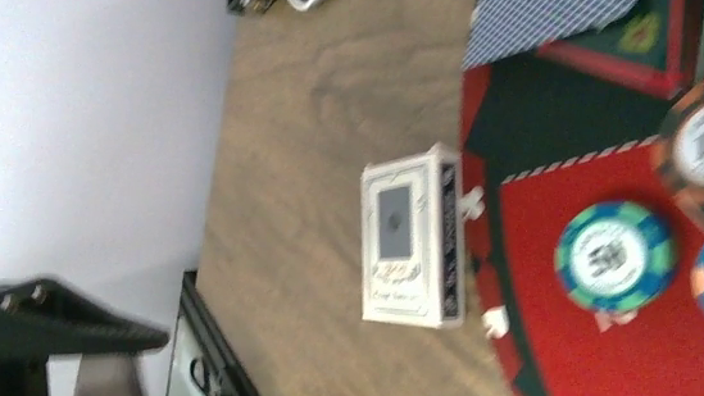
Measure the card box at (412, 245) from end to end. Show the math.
Real size: about 9.0 cm
Endpoints: (411, 157), (413, 326)
Size in pixels = sqrt((413 - 411)^2 + (326 - 157)^2) = 169 px
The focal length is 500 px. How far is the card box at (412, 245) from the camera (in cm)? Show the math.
Depth = focal length * real size / size in pixels = 500 * 9.0 / 169 = 26.6 cm
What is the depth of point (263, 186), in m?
0.48
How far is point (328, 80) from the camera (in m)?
0.38
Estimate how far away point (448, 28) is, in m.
0.27
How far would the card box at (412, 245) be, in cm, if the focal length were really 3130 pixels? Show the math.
Depth = focal length * real size / size in pixels = 3130 * 9.0 / 169 = 166.7 cm
